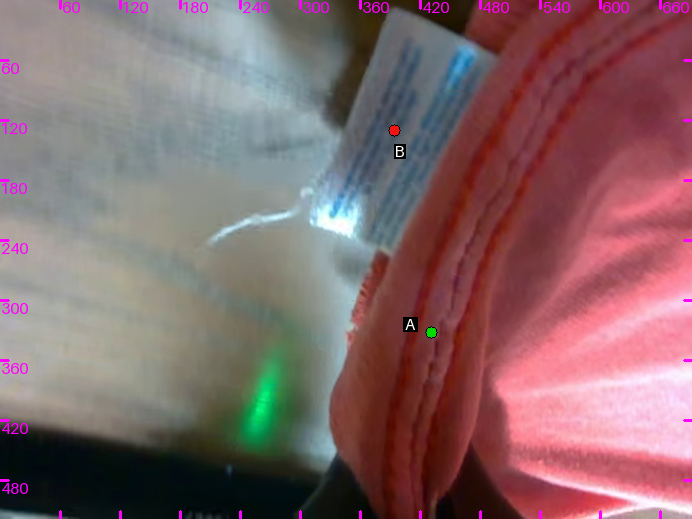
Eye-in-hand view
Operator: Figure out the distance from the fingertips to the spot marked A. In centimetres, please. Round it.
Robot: Approx. 3 cm.
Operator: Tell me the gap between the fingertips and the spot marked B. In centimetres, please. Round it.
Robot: Approx. 6 cm.
